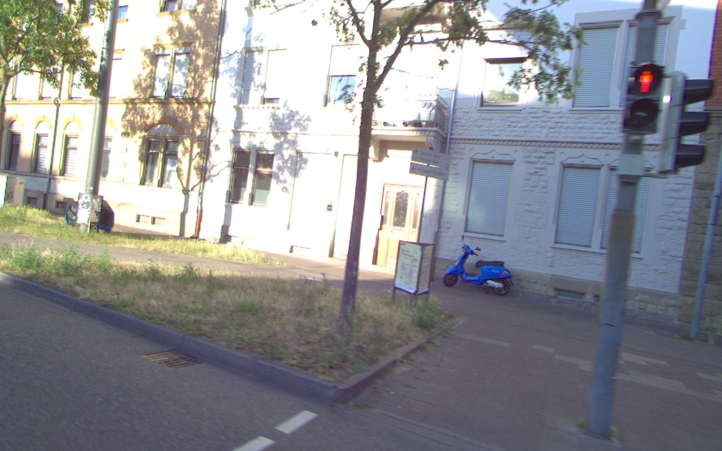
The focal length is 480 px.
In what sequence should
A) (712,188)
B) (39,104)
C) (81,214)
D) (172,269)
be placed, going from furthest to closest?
(39,104), (81,214), (712,188), (172,269)

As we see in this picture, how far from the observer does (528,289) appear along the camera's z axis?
1322cm

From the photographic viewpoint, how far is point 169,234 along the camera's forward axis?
59.1 feet

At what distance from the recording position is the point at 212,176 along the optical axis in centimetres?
1788

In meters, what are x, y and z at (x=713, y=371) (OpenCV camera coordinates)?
(5.23, 2.09, 7.59)

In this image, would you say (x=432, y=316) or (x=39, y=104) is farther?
(x=39, y=104)

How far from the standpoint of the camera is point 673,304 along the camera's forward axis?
39.2 feet

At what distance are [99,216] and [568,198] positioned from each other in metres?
13.4

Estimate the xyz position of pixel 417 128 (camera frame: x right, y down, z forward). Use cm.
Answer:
(156, -260, 1361)

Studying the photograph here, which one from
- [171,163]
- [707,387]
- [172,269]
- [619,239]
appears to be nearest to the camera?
[619,239]

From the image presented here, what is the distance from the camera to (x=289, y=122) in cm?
1659

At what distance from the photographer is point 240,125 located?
1745 cm

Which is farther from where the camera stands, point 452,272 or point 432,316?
point 452,272

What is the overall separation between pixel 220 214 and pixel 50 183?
419 inches

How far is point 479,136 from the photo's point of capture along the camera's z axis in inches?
549

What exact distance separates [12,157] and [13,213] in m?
12.0

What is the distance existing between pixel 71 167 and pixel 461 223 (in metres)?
18.6

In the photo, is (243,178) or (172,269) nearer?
(172,269)

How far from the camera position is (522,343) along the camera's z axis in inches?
297

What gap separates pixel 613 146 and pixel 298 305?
9454mm

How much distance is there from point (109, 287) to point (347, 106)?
4.30m

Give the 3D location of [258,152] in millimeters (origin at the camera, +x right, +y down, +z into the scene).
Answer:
(-3762, -2581, 17280)

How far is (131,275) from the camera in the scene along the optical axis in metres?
7.68
